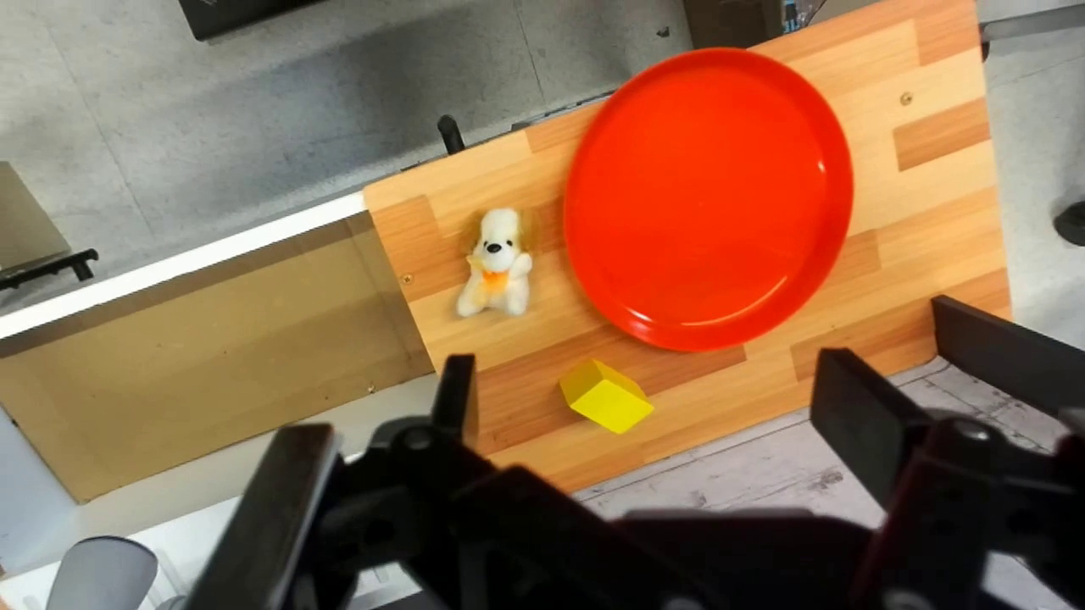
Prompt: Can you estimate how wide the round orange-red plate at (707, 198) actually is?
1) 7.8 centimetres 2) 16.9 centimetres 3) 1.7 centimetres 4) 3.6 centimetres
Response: 2

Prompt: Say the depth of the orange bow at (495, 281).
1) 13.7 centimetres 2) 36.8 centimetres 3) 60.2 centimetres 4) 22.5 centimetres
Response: 2

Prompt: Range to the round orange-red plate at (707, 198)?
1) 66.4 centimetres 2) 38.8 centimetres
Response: 2

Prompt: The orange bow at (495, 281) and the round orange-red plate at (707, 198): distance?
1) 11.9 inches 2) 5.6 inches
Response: 2

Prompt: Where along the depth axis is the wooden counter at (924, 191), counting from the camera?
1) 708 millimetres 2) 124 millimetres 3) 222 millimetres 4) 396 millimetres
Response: 4

